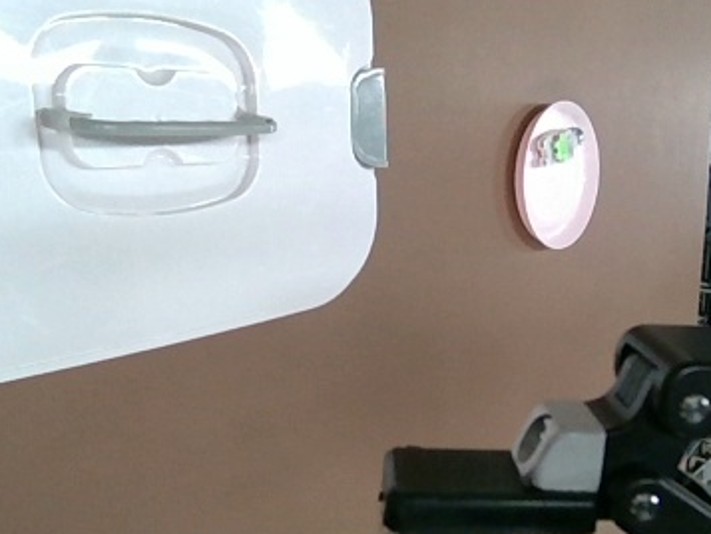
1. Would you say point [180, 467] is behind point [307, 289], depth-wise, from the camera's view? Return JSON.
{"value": true}
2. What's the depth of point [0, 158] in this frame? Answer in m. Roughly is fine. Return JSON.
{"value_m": 0.35}
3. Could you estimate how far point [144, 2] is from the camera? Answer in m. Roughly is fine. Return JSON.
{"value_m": 0.39}
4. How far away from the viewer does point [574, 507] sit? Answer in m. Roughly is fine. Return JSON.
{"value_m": 0.14}
